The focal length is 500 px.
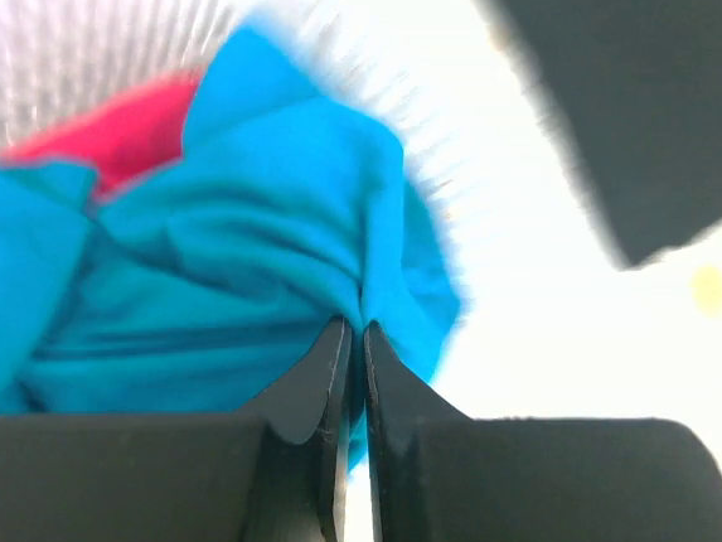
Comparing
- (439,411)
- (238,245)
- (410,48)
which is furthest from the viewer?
(410,48)

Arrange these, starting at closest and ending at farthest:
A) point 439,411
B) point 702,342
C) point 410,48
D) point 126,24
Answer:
point 439,411, point 126,24, point 410,48, point 702,342

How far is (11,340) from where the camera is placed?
0.173 meters

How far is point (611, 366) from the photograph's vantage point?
290 millimetres

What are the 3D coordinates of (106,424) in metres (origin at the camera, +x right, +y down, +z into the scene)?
(-0.017, 0.010, 0.033)

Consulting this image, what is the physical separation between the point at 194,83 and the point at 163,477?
9.28 inches

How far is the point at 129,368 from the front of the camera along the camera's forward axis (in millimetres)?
162

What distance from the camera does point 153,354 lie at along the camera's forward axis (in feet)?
0.532

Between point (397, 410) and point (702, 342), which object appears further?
point (702, 342)

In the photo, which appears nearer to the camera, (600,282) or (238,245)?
(238,245)

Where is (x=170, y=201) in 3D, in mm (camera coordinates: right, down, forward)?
(-66, -24, 171)

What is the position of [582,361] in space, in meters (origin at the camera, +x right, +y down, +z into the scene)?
(0.130, 0.053, 0.288)

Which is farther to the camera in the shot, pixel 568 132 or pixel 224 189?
pixel 568 132

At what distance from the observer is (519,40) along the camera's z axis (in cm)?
27.7

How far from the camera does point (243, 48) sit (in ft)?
0.686

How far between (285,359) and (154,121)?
13.9cm

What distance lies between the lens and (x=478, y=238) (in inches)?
11.09

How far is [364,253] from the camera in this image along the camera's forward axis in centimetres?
15.0

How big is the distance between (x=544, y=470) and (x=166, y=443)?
0.025m

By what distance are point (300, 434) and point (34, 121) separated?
0.216 metres

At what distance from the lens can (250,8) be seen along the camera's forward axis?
23.6 centimetres

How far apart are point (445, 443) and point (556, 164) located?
28.0 centimetres
